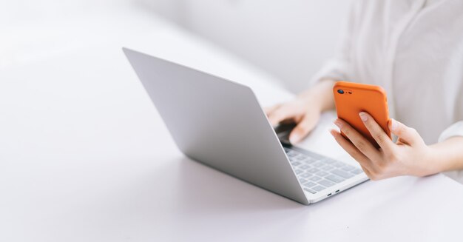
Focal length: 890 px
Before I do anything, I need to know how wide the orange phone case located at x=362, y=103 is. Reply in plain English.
The breadth of the orange phone case located at x=362, y=103 is about 0.08 meters.
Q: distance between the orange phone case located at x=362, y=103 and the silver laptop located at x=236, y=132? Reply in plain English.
Measured point to point, the orange phone case located at x=362, y=103 and the silver laptop located at x=236, y=132 are 0.20 meters apart.
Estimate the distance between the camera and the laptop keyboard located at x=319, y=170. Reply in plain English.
From where the picture was taken, the laptop keyboard located at x=319, y=170 is about 1.35 meters away.
